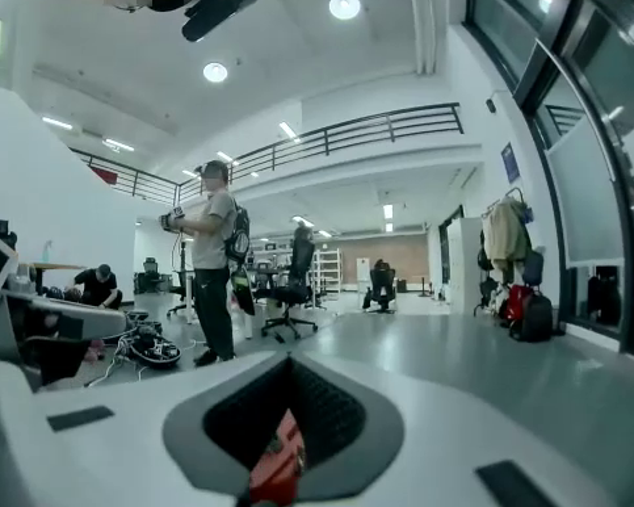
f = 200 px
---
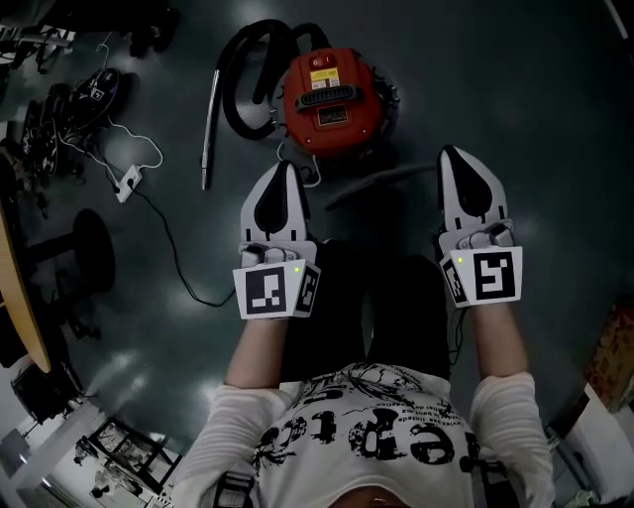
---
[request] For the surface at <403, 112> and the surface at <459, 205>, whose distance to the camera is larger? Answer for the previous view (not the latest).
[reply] The surface at <459, 205>.
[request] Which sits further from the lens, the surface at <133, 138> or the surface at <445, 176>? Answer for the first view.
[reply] The surface at <133, 138>.
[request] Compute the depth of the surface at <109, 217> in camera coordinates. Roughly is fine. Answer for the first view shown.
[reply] 9 feet.
